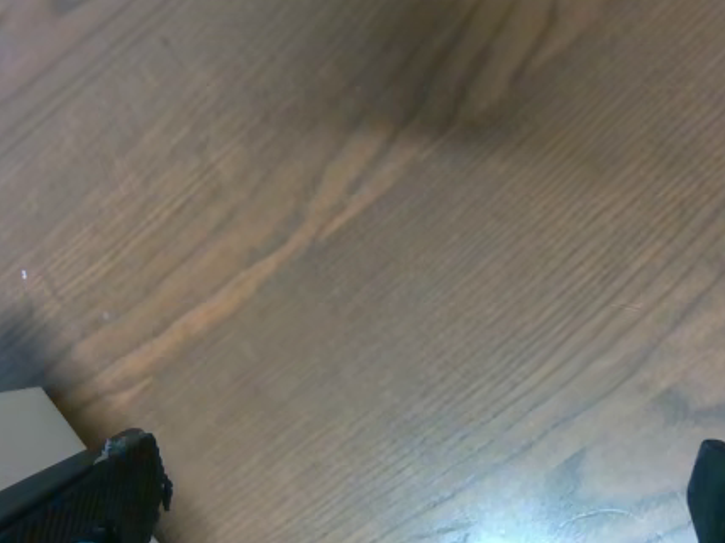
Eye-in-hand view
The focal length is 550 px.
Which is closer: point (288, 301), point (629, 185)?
point (629, 185)
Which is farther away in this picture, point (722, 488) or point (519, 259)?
point (519, 259)
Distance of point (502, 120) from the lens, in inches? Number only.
12.0
